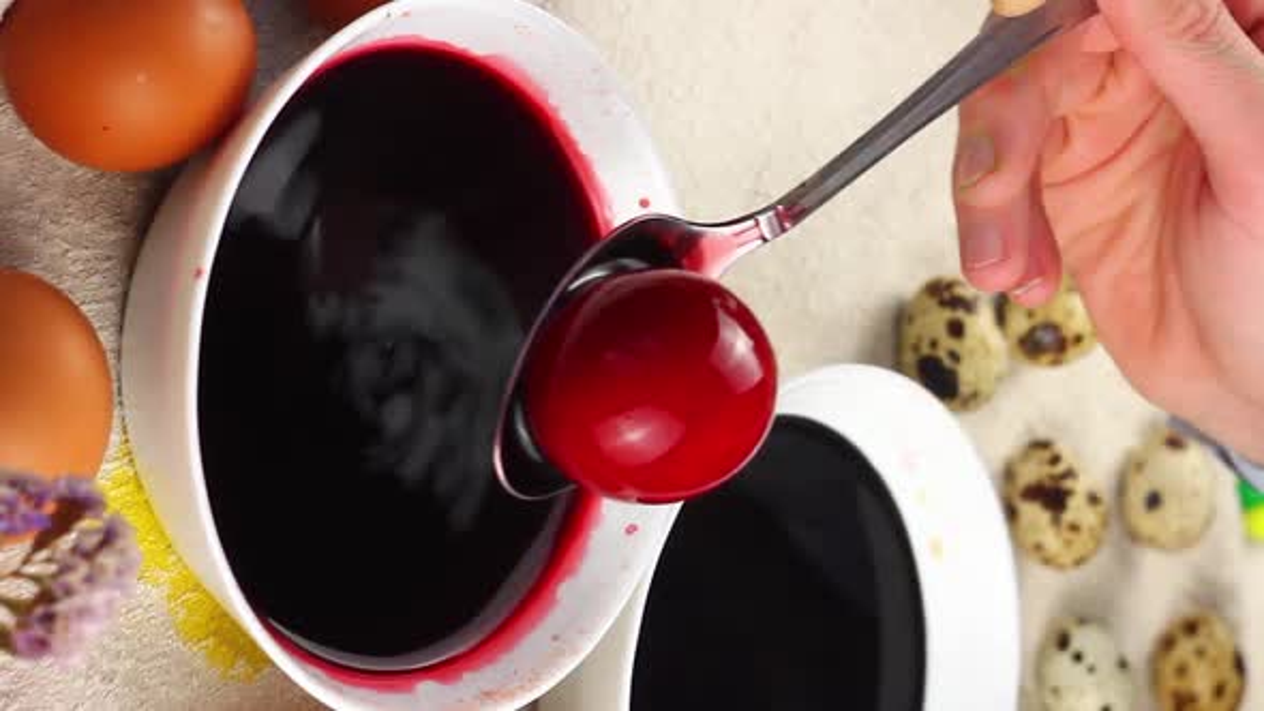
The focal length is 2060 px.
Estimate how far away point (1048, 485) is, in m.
0.512
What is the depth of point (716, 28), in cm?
46.5
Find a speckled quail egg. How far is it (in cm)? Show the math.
Position in the image: (952, 343)
Edge pixels: (928, 281), (977, 407)
Apparent size = √((977 − 928)² + (407 − 281)²) = 135 px
Real size ≈ 3.3 cm
Distance from the camera = focal length × real size ÷ apparent size = 2060 × 3.3 ÷ 135 = 50.4 cm
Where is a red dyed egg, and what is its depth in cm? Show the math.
Position in the image: (652, 386)
Edge pixels: (528, 412), (774, 360)
Apparent size = √((774 − 528)² + (412 − 360)²) = 251 px
Real size ≈ 4.7 cm
Distance from the camera = focal length × real size ÷ apparent size = 2060 × 4.7 ÷ 251 = 38.6 cm
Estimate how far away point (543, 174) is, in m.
0.432
